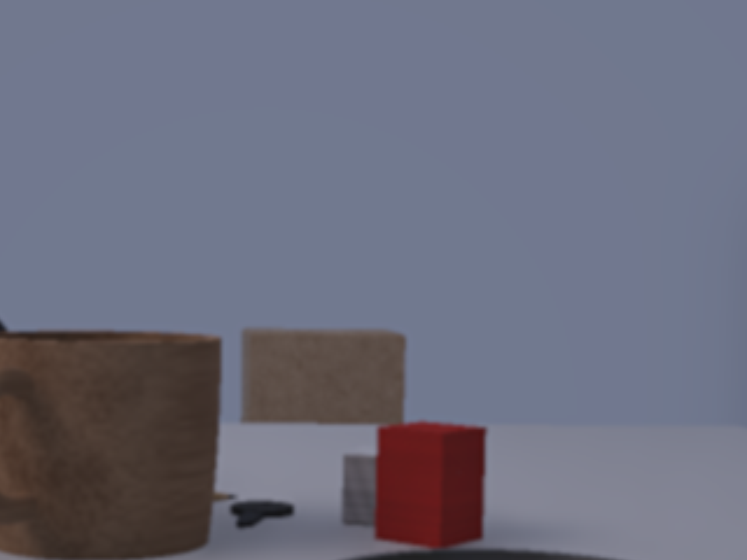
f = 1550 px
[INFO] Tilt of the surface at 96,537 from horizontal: 84 deg
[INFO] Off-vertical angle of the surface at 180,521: 6 deg
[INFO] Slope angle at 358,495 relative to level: 90 deg
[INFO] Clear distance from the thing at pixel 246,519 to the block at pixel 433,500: 5.0cm
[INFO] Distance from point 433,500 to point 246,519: 8.2cm
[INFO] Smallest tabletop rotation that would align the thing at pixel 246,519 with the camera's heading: 9 deg
